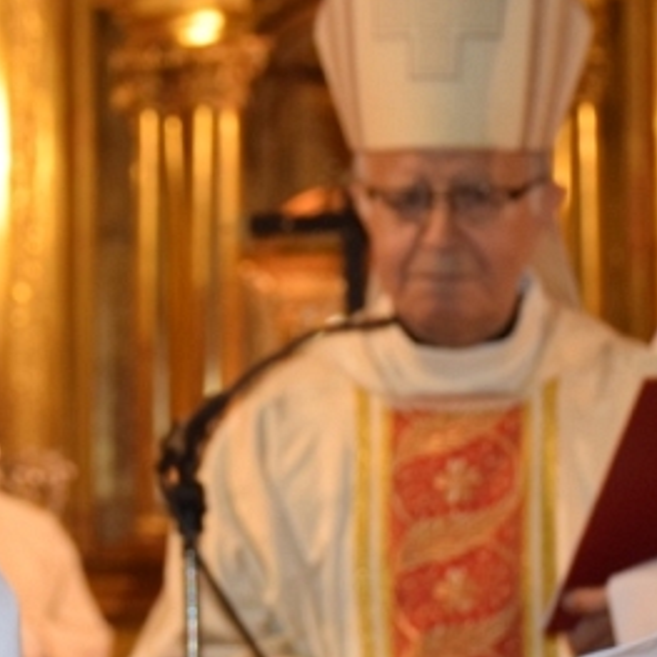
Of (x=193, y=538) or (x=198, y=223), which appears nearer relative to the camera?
(x=193, y=538)

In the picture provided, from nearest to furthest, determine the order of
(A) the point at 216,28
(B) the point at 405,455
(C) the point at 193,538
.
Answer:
(C) the point at 193,538
(B) the point at 405,455
(A) the point at 216,28

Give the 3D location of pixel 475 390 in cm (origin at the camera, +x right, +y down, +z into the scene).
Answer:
(24, 10, 436)

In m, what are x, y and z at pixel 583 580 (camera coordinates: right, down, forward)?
(0.36, 0.35, 3.82)

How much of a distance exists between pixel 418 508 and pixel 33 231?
18.7 ft

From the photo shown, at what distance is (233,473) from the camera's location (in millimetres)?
4236

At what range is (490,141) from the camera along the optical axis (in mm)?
4399

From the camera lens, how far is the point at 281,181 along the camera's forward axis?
33.3ft

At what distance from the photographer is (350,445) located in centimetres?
434

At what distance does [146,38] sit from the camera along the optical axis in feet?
31.8

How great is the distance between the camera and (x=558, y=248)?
4.65 m

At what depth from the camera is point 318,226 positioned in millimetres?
4401

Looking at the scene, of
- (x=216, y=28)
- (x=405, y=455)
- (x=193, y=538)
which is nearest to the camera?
(x=193, y=538)

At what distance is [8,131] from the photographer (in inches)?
389

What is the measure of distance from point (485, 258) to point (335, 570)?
1.78 ft

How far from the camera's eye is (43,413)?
9.82 meters

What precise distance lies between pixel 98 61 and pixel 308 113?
813mm

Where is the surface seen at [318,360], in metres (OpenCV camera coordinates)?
(-0.02, 0.05, 4.43)

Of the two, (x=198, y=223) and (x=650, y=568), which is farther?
(x=198, y=223)

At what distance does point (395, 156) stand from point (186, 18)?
210 inches

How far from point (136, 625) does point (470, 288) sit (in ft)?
17.6

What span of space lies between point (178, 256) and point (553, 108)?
5.20m

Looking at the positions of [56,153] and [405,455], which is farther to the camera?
[56,153]
